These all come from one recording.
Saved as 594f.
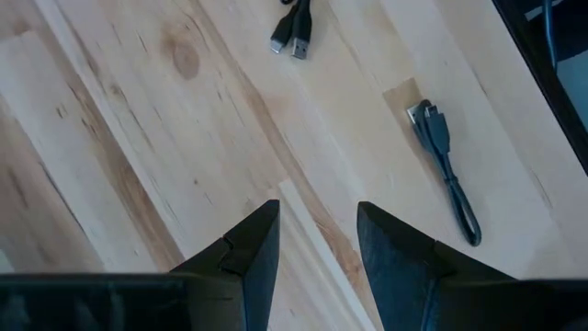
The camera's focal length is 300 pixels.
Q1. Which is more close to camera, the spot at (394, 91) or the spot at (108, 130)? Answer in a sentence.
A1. The closer one is the spot at (108, 130).

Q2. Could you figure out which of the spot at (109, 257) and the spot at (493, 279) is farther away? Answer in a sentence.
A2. The spot at (109, 257), it's more distant.

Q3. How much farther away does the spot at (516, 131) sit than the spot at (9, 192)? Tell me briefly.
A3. Roughly 6.5 centimeters.

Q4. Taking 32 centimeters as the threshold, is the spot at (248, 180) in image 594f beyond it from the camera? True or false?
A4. False.

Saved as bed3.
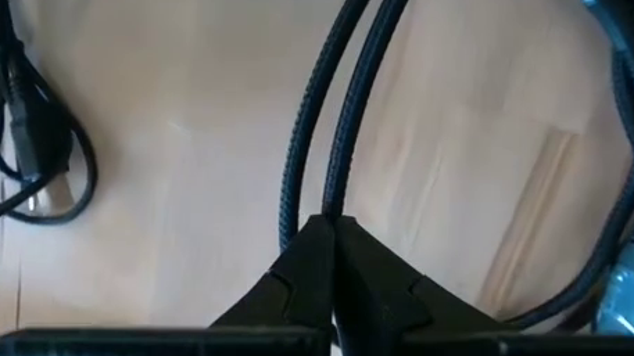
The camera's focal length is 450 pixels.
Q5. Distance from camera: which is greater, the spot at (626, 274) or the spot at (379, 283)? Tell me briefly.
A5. the spot at (626, 274)

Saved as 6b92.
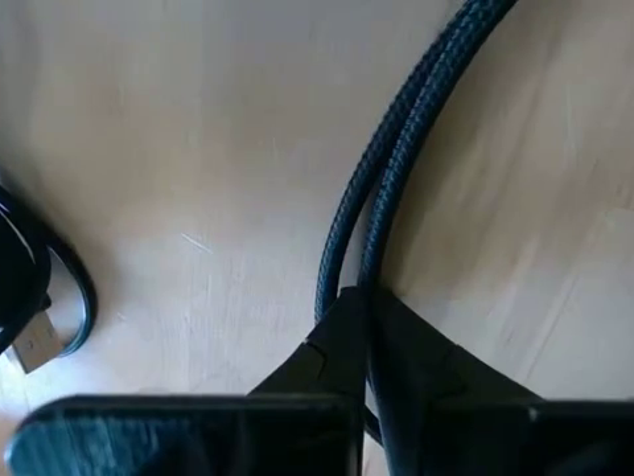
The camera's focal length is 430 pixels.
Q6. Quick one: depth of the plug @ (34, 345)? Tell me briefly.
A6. 11.9 centimeters or so.

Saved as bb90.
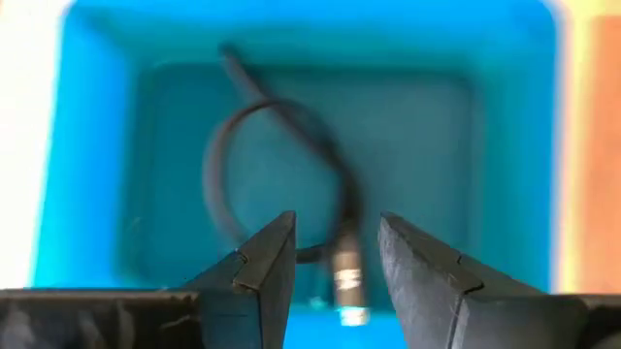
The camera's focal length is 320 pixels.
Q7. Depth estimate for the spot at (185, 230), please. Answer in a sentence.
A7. I'd estimate 22.3 centimeters.

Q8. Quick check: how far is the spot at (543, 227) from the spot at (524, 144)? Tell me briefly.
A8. Looks like 4.3 centimeters.

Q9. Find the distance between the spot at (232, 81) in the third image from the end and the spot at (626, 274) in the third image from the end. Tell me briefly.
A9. ~15.5 centimeters

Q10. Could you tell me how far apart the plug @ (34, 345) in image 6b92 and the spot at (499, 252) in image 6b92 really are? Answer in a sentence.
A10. They're about 12.6 centimeters apart.

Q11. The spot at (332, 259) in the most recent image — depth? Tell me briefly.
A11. Maybe 20.9 centimeters.

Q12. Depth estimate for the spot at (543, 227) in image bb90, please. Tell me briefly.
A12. Roughly 13.8 centimeters.

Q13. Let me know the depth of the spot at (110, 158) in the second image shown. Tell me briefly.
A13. Maybe 17.3 centimeters.

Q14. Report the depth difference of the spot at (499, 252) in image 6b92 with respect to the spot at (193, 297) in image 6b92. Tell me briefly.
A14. -2.2 centimeters.

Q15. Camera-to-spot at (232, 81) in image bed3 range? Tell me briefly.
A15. Estimated at 16.1 centimeters.

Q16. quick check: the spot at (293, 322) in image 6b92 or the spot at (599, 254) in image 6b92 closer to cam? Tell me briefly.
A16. The spot at (599, 254) in image 6b92.

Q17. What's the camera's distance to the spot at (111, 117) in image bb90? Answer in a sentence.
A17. It's 20.9 centimeters away.

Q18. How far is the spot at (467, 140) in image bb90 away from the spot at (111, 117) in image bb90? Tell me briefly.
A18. Just about 23.6 centimeters.

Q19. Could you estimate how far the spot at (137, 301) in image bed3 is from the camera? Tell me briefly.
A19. 19.2 centimeters or so.

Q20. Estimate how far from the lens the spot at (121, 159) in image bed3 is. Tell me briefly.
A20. Depth: 17.3 centimeters.

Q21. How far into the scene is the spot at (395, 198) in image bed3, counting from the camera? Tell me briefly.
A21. 16.8 centimeters from the camera.

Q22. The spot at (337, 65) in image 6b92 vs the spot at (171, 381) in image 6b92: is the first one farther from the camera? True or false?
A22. False.

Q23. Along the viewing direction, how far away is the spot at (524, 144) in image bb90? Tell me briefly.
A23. Close to 15.6 centimeters.

